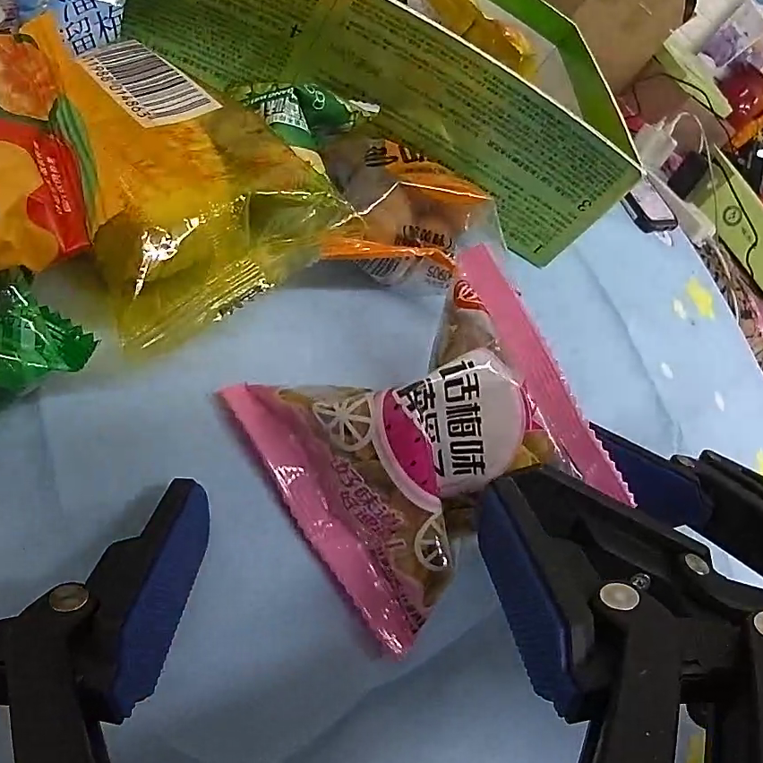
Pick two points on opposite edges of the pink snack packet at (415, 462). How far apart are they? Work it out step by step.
Actual size ≈ 7.6 cm
Edge pixels: (301, 529), (562, 378)
Apparent size = sqrt((562 - 301)^2 + (529 - 378)^2) = 302 px
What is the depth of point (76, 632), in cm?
6.6
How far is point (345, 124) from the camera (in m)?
0.182
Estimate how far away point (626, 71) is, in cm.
78.1
